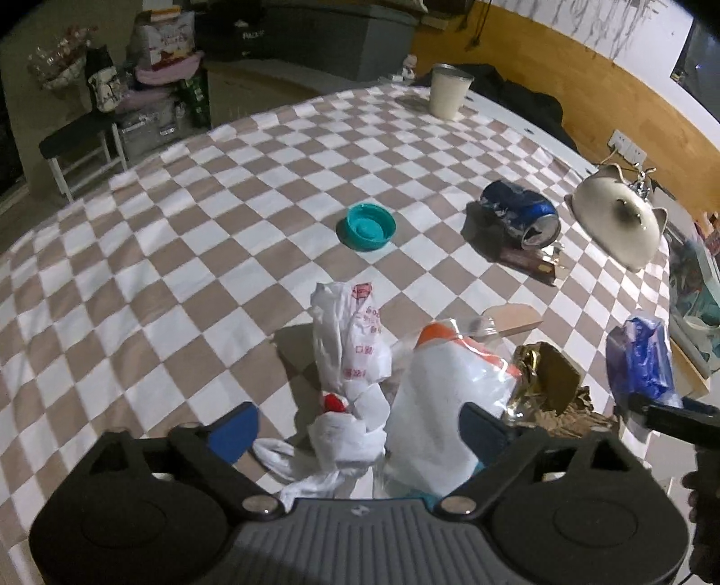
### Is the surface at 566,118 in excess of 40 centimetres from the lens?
Yes.

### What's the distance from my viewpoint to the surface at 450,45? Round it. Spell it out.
One hundred nine centimetres.

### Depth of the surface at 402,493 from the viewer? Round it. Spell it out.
Twenty centimetres.

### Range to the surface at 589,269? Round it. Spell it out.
Thirty-eight centimetres.

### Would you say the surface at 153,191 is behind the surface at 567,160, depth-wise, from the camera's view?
No.

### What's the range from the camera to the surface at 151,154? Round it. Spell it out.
One hundred sixty-three centimetres.

